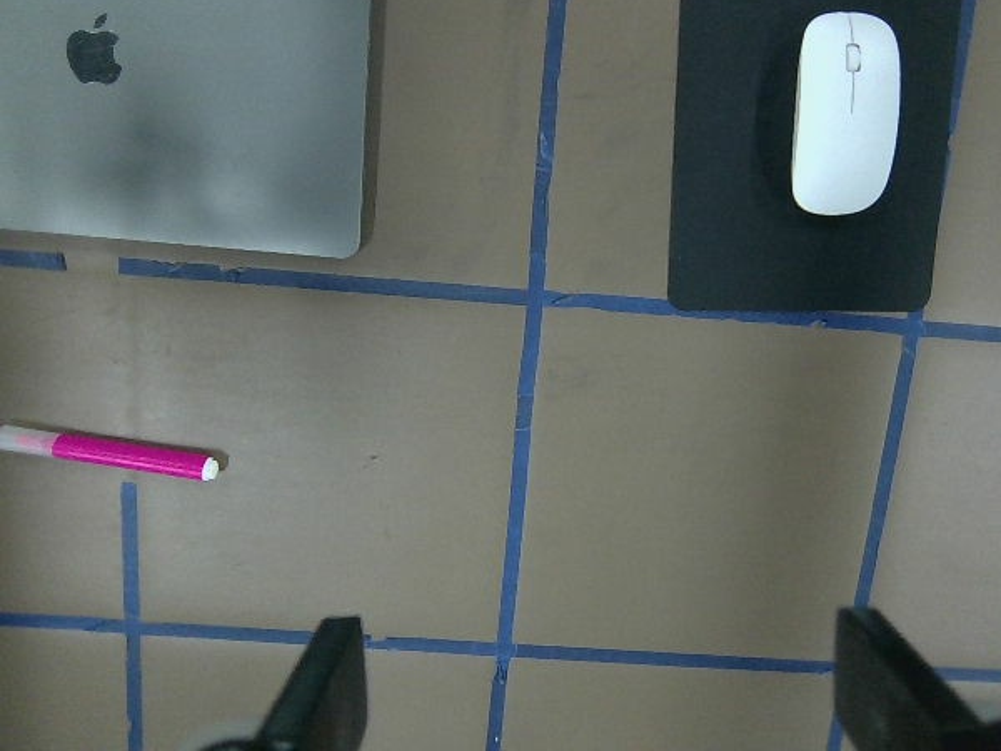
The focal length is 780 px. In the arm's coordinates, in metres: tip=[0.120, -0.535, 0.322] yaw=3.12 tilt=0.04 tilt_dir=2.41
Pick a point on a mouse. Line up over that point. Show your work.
Mouse: at (846, 107)
Spot straight below the gripper: (542, 372)
Offset right in the picture: about 0.170 m
Offset up in the picture: about 0.149 m
Picture right, in the arm's axes = (cos(yaw), sin(yaw)) = (cos(3.12), sin(3.12)) = (-1.000, 0.022)
Picture up, in the arm's axes = (-sin(yaw), cos(yaw)) = (-0.022, -1.000)
Move = offset right * picture right + offset up * picture up = 0.170 * (-1.000, 0.022) + 0.149 * (-0.022, -1.000) = (-0.173, -0.145) m
New position = tip + move = (0.120, -0.535) + (-0.173, -0.145) = (-0.053, -0.680) m
Distance to move = sqrt((-0.173)^2 + (-0.145)^2) = 0.226 m
Lined up to begin with (within 0.02 m)? 0.226 >= 0.02, so no
